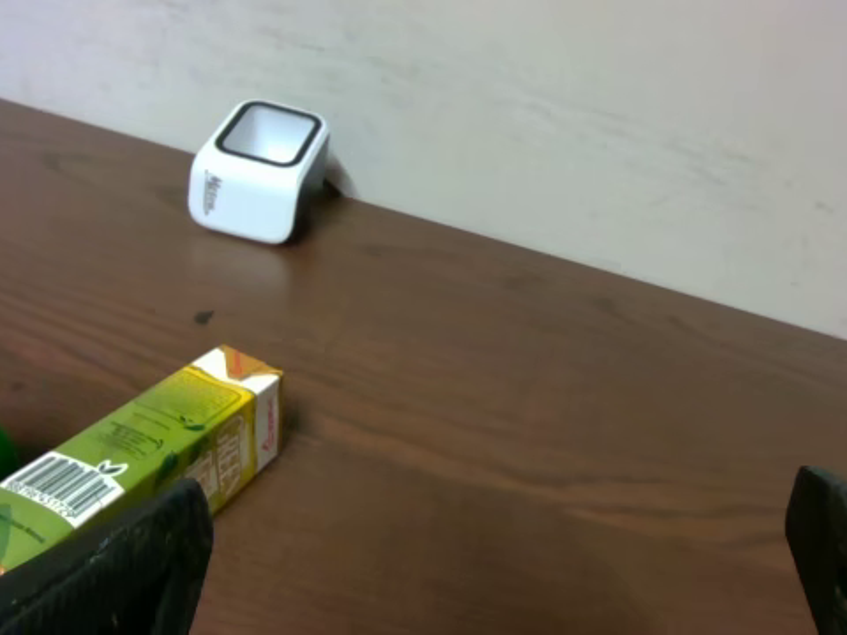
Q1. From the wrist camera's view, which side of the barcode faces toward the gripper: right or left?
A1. Right

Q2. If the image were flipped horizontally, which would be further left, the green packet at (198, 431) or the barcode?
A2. The green packet

